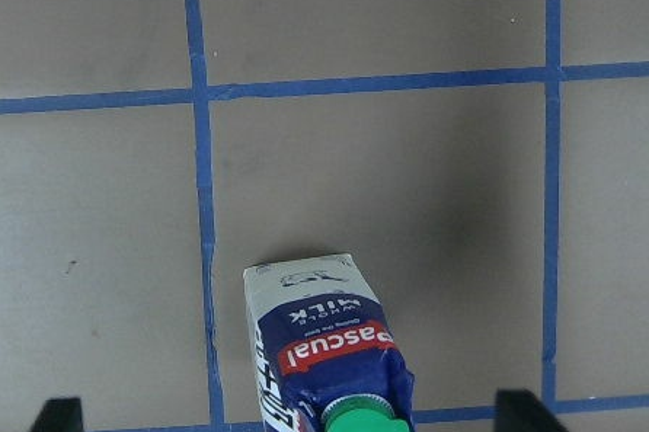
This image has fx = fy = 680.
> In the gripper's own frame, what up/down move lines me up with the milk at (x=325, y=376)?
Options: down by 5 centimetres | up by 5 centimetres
down by 5 centimetres
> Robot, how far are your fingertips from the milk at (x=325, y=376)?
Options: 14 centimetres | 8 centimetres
14 centimetres
